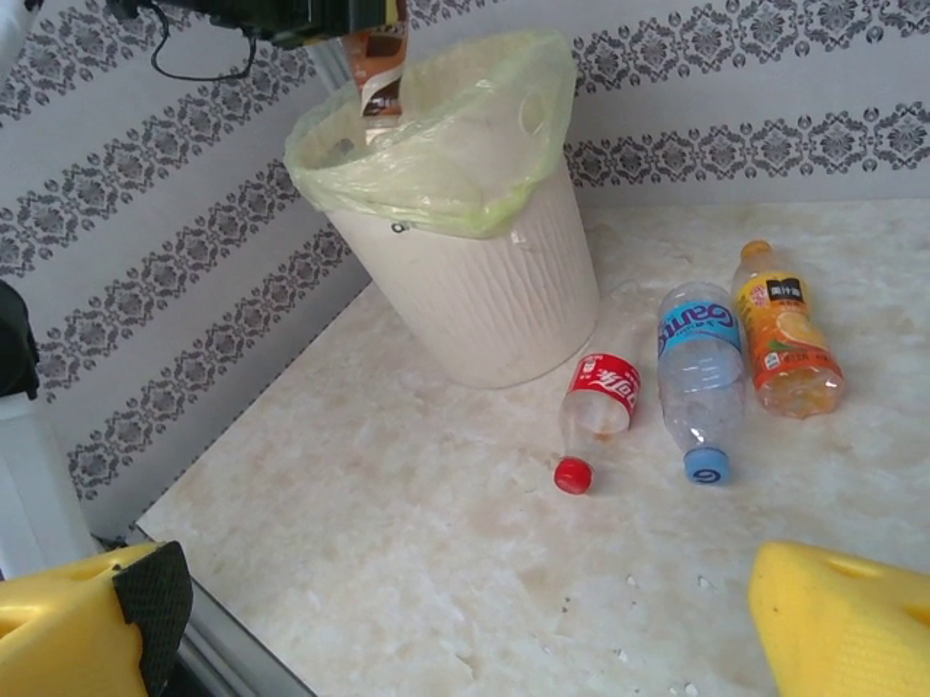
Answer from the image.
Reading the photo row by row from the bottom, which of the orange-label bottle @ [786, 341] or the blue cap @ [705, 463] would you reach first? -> The blue cap
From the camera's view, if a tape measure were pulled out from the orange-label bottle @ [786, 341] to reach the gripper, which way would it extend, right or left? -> Left
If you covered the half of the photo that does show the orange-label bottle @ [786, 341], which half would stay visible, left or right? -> Left
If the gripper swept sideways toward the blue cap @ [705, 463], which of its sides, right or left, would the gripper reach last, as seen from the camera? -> Right
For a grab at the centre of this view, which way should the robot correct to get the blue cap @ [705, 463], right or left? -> Right
